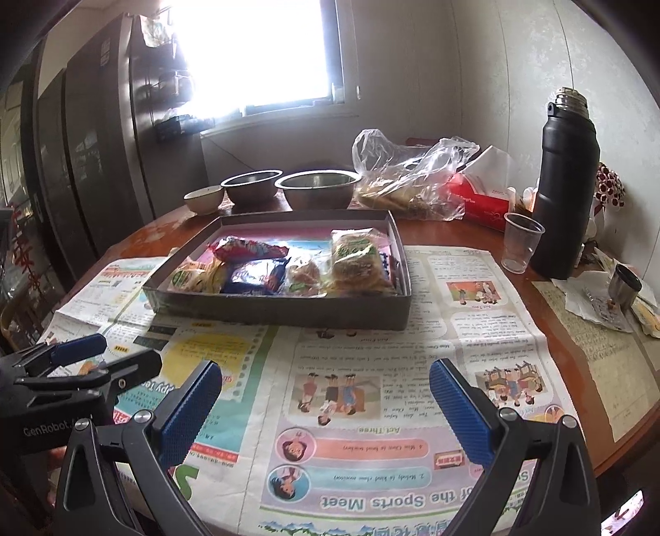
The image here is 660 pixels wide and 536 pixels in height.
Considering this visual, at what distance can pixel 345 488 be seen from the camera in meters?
0.12

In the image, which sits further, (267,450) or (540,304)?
(540,304)

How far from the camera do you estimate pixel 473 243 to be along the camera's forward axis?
0.37 metres

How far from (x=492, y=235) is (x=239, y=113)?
145.3 centimetres

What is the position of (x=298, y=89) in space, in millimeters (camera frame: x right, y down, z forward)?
(-162, -1135, 1113)

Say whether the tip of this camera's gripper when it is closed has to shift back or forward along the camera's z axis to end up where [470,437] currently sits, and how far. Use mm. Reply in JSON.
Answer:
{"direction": "back", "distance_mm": 64}

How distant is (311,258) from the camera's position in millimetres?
256

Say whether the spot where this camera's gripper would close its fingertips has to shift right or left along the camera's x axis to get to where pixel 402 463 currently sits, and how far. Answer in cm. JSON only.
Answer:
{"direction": "right", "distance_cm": 4.8}

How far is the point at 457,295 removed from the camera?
26.3 cm

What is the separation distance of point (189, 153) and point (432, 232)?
1295 millimetres

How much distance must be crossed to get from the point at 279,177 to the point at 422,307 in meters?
0.51

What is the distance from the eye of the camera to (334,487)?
0.12 meters

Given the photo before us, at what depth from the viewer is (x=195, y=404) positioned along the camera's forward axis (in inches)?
3.18

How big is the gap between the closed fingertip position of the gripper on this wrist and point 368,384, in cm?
7.5

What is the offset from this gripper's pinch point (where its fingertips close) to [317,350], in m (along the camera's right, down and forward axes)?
(-0.010, 0.018, 0.087)

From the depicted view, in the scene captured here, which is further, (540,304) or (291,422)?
(540,304)

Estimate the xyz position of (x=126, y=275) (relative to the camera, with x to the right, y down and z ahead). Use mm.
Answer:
(-373, -24, 362)

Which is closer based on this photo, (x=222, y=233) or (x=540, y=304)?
(x=540, y=304)

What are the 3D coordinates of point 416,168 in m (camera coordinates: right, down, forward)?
(0.139, -0.186, 0.346)

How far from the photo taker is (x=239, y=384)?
189mm

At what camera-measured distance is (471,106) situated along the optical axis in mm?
925

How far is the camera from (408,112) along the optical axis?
1.10 m

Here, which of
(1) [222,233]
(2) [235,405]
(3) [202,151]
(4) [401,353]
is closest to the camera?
(2) [235,405]

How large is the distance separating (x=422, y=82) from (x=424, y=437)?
5.117 ft

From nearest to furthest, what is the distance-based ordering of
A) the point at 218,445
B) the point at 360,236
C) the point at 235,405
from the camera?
1. the point at 218,445
2. the point at 235,405
3. the point at 360,236

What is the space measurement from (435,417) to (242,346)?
177mm

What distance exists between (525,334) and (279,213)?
15.56 inches
